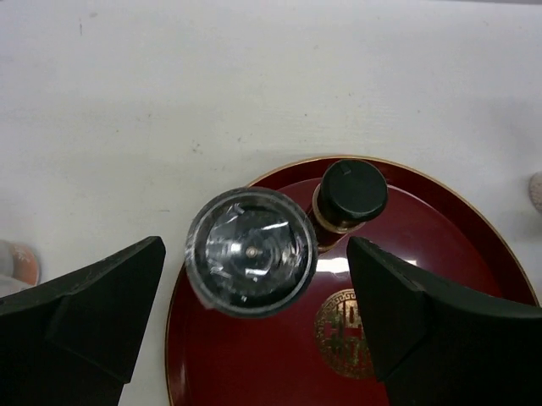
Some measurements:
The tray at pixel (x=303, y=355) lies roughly 6.3 inches from the fingertips.
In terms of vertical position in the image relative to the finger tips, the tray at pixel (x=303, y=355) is further down.
